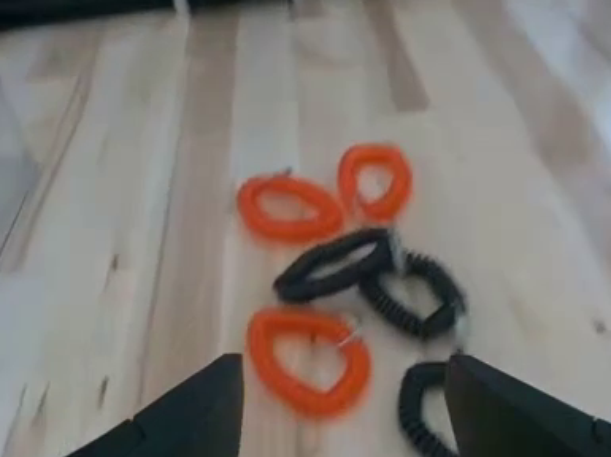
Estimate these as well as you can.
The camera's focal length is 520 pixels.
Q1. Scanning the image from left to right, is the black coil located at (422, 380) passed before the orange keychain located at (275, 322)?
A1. no

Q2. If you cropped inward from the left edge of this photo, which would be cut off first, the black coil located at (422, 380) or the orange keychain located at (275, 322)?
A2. the orange keychain

